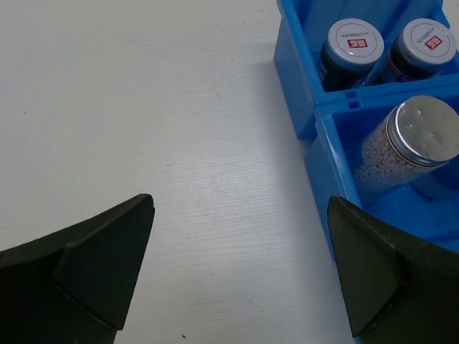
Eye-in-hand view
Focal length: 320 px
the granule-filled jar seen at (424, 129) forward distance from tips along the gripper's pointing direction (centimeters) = 9.5
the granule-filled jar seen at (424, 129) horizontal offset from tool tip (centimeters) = right 14.0
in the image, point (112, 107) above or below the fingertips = above
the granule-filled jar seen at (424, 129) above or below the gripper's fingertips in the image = above
